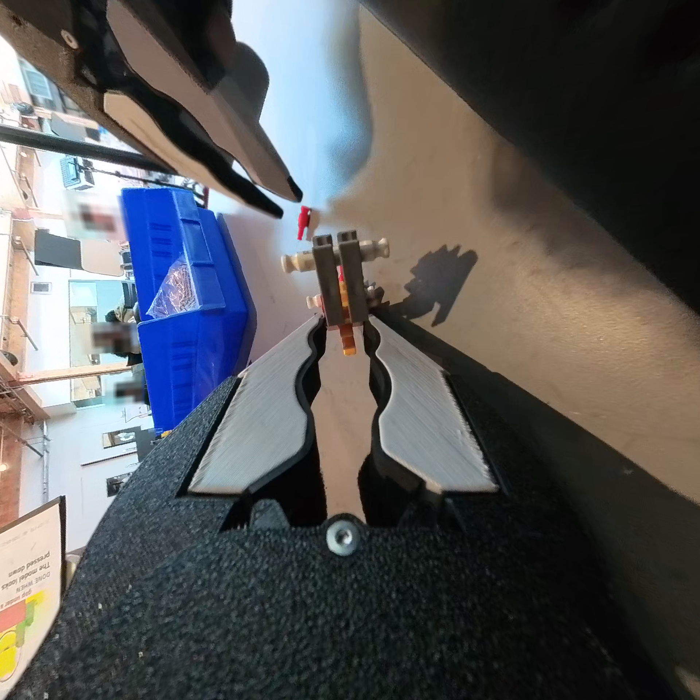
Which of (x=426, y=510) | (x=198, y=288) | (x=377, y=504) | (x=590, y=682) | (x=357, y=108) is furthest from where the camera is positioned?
(x=198, y=288)

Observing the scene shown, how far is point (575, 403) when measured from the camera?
84 mm

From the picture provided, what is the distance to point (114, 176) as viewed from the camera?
2.451 metres

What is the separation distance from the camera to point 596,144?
0.205ft

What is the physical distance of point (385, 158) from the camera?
5.26 inches

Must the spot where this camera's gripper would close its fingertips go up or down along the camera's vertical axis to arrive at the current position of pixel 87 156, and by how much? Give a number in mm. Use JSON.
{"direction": "up", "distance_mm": 657}

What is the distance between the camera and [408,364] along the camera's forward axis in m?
0.100

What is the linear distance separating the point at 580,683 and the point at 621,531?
6.0 cm

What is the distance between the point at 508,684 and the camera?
3.7 cm

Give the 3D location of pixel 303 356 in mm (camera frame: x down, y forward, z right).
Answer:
(2, 103, -16)

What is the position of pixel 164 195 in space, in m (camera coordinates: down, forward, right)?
(-0.195, 0.371, -0.233)

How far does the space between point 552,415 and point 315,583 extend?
0.081 m

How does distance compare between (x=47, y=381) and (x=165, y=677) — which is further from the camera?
(x=47, y=381)

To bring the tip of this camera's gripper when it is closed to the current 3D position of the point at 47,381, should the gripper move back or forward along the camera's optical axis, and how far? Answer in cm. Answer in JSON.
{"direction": "forward", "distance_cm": 468.5}

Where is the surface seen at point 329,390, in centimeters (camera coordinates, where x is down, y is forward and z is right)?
(2.8, 20.1, -1.4)

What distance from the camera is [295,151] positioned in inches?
7.93

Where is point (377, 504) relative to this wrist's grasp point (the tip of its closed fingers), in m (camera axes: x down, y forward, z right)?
(0.104, 0.017, 0.015)

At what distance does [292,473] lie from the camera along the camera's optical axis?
0.068m

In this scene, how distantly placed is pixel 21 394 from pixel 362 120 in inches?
277.84

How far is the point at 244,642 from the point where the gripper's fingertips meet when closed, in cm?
12.5

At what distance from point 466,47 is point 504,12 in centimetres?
1.4

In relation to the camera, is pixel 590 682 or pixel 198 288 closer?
pixel 590 682

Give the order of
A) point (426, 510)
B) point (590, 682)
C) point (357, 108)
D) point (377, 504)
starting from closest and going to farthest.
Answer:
1. point (590, 682)
2. point (426, 510)
3. point (357, 108)
4. point (377, 504)

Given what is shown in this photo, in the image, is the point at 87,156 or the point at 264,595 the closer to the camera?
the point at 264,595

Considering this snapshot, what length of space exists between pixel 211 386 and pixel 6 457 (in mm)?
6617

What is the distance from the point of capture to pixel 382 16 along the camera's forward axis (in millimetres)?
111

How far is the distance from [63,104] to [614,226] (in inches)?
211.12
